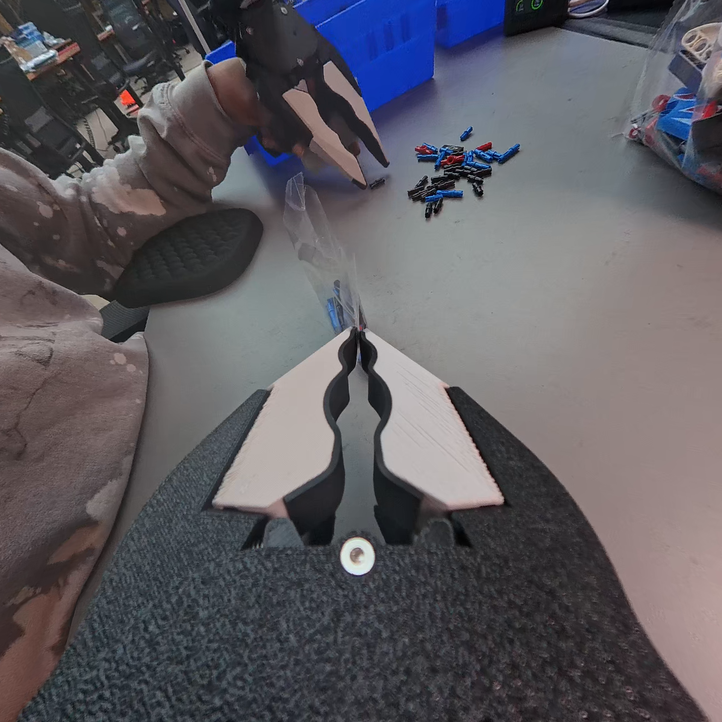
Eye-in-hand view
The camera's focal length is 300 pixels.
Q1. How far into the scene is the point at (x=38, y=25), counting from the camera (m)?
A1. around 2.967m

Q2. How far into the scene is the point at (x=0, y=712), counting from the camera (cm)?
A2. around 15.3cm

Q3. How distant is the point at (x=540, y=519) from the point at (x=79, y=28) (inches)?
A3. around 198.4in

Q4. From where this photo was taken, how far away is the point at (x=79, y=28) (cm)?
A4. around 287.3cm

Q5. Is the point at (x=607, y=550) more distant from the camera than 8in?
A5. no

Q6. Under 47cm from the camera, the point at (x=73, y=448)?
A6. yes

